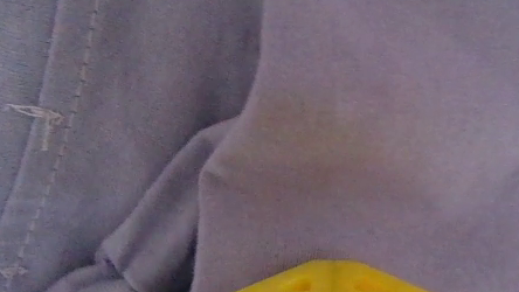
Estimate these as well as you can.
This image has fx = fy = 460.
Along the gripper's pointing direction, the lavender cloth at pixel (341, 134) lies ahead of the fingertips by 0.012 meters.
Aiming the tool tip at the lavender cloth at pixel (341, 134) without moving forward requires 0.002 meters to the right and 0.029 meters up.
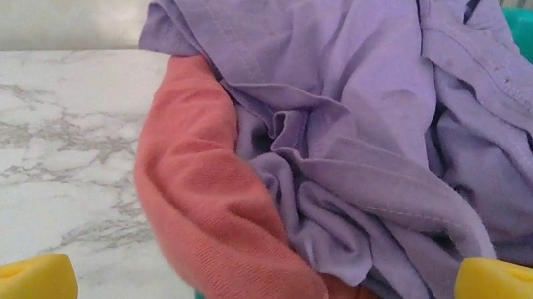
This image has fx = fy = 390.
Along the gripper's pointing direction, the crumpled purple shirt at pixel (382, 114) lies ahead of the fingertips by 0.100 meters.
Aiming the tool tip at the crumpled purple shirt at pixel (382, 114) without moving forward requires 0.054 meters to the right and 0.001 meters up.
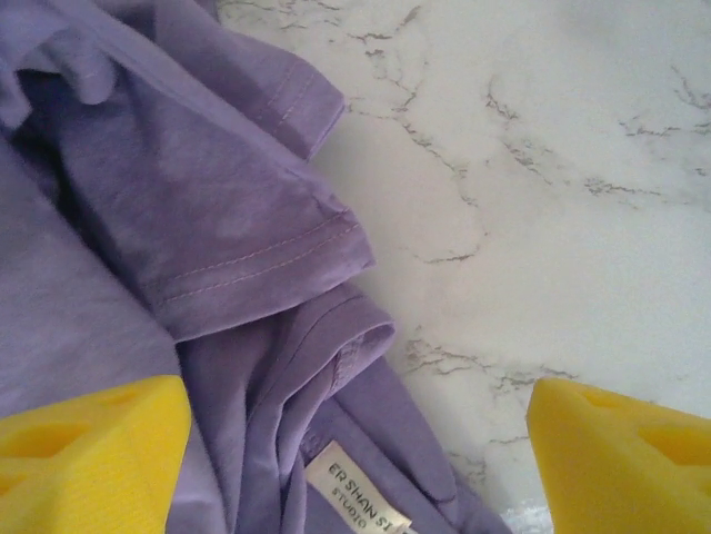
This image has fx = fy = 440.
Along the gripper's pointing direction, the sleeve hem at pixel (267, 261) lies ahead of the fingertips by 0.052 meters.
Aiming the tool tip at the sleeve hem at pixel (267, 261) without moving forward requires 0.029 meters to the left and 0.006 meters up.
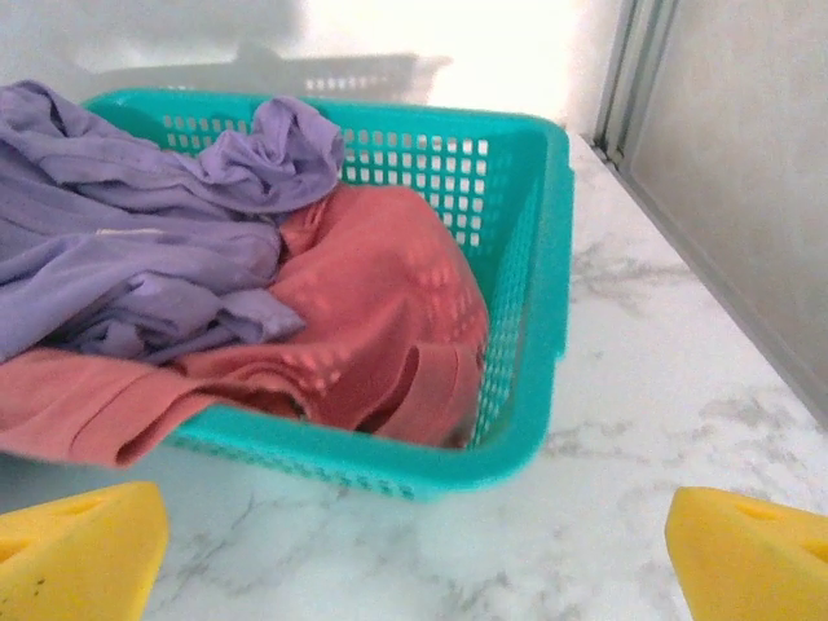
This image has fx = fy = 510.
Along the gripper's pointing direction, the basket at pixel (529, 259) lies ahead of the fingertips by 0.168 meters.
